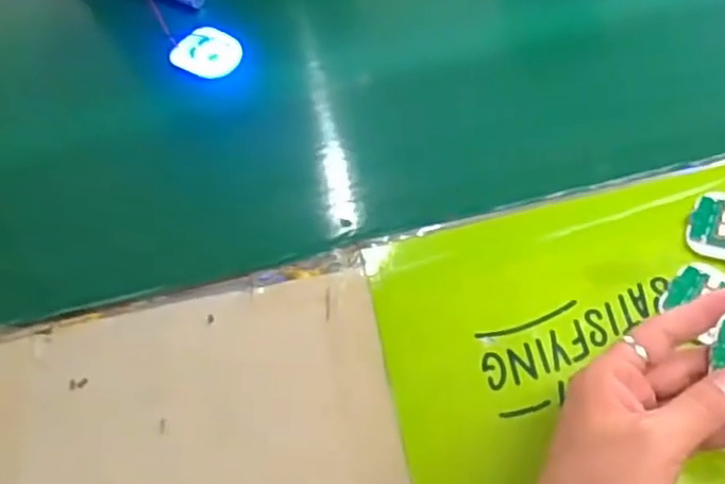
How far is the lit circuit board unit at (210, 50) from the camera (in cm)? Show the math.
Endpoints: (169, 54), (243, 53)
Real size ≈ 6.2 cm
Size in pixels = √((243 - 169)² + (54 - 53)²) = 74 px
Focal length ≈ 720 px
Depth = focal length × real size / size in pixels = 720 × 6.2 / 74 = 60.3 cm
